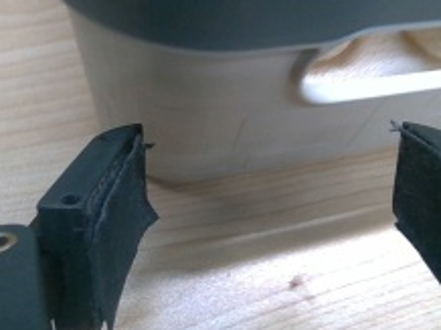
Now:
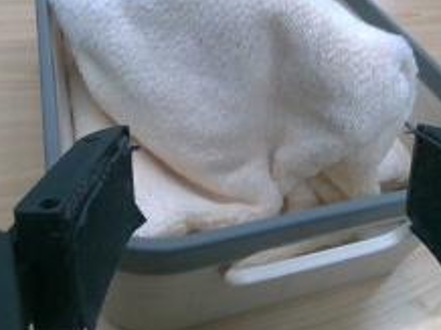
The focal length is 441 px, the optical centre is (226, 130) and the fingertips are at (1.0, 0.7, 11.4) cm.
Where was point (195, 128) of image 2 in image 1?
out of view
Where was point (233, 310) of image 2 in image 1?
[289, 159]
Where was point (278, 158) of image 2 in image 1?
out of view
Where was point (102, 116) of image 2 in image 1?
out of view
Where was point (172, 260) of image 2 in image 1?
[228, 17]
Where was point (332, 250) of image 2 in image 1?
out of view
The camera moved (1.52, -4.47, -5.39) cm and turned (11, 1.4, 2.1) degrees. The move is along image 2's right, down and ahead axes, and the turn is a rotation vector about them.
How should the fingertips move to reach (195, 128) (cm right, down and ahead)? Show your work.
Match in image 1: out of view, so can't triangulate
Depth by eye ≈ 19.9 cm
Right of the camera = (x - centre x) * depth / focal length = (195 - 226) * 19.9 / 441 = -1.4 cm
Down from the camera = (y - centre y) * depth / focal length = (128 - 130) * 19.9 / 441 = -0.1 cm
Offset = (right, down, depth) - fingertips = (-1.4, -0.1, 19.9) - (1.0, 0.7, 11.4) = (-2.4, -0.8, 8.5) cm
Between the fingers? no
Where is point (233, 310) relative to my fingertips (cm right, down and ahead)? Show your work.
Match in image 1: (289, 159)
Lens distortion: small
Corrected for the turn = (289, 159) rotated by (-11, -1.4, -2.1) degrees = (282, 244)
Parallax in y = 244 - 310 = -66 px
Pixels from centre = 244 - 130 = 114 px
Depth = (focal length * move down - pixels from centre * move ahead) / parallax = (441 * (-4.47) - 114 * (-5.39)) / (-66) = (-1971.27 - (-614.46)) / (-66) = -1356.81 / (-66) = 20.6 cm
Right of the camera = (x - centre x) * depth / focal length = (233 - 226) * 20.6 / 441 = 0.3 cm
Down from the camera = (y - centre y) * depth / focal length = (310 - 130) * 20.6 / 441 = 8.4 cm
Offset = (right, down, depth) - fingertips = (0.3, 8.4, 20.6) - (1.0, 0.7, 11.4) = (-0.7, 7.7, 9.2) cm
Between the fingers? no
